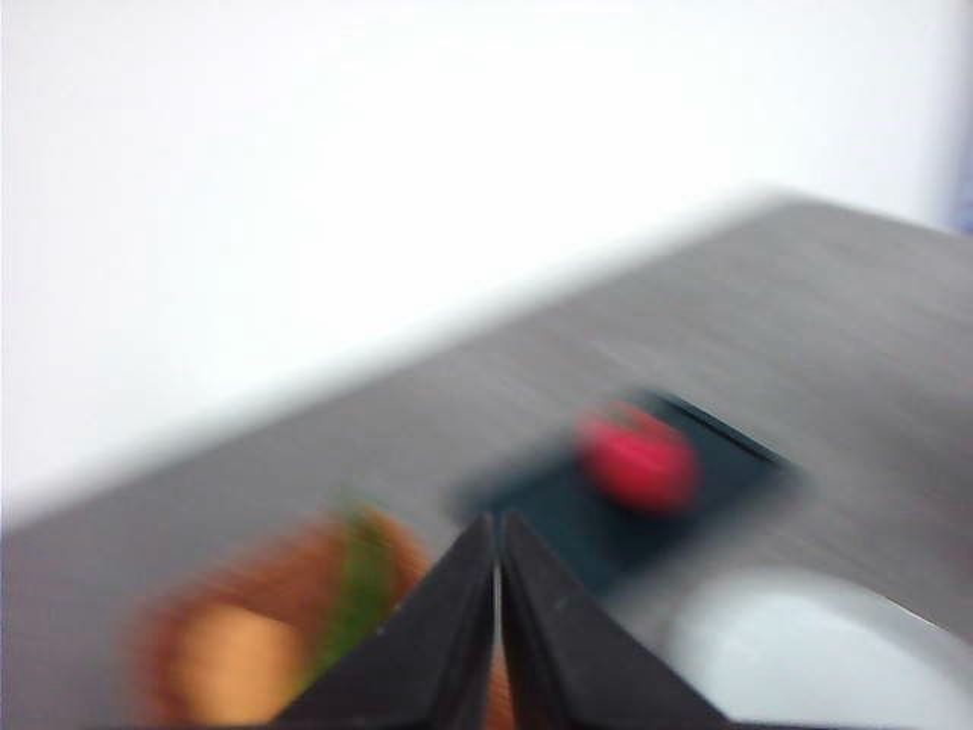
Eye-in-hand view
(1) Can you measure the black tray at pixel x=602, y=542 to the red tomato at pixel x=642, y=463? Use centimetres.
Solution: Somewhere around 7.1 cm.
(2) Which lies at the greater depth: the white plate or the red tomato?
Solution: I think the red tomato.
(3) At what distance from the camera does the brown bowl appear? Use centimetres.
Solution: It's 51.5 cm away.
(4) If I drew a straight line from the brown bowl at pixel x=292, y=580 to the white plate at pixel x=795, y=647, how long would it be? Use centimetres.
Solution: Roughly 35.5 cm.
